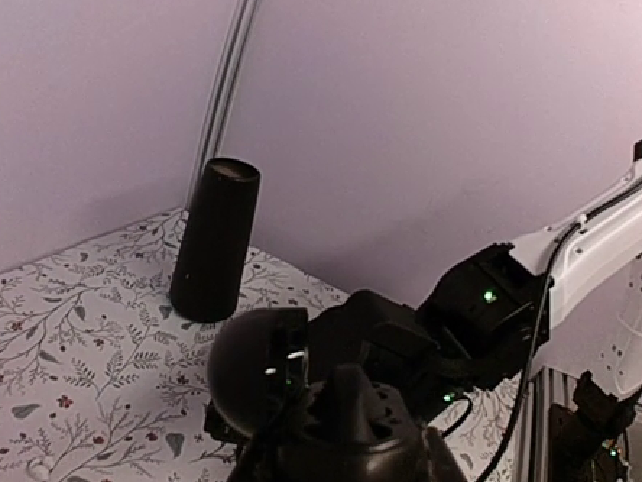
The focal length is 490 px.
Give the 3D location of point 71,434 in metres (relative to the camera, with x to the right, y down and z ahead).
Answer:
(-0.247, 0.196, 0.425)

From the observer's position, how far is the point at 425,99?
2.472 feet

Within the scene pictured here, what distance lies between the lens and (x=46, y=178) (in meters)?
0.604

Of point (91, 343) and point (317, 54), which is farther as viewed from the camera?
point (317, 54)

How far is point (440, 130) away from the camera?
758mm

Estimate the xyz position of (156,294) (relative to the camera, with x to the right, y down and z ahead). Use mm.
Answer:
(-234, 79, 678)

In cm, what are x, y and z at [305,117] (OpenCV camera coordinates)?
(-2.7, -21.5, 84.7)

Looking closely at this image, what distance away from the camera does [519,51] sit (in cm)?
67.0

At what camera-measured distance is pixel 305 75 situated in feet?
2.708

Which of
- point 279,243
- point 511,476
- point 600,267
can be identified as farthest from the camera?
point 279,243

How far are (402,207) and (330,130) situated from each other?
0.181 metres

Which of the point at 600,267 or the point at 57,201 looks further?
the point at 57,201

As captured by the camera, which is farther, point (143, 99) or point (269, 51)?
point (269, 51)

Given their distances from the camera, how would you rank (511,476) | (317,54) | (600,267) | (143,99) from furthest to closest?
(317,54) → (143,99) → (511,476) → (600,267)

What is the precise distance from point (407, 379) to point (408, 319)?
0.041 m

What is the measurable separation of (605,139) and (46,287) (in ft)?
2.740

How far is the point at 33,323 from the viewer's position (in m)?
0.534

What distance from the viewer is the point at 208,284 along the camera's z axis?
0.631 meters

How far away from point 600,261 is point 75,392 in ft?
1.699

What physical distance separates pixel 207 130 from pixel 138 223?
8.80 inches

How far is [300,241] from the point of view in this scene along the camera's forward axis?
91.7 cm

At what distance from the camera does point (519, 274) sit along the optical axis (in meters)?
0.340

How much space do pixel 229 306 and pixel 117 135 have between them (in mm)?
312
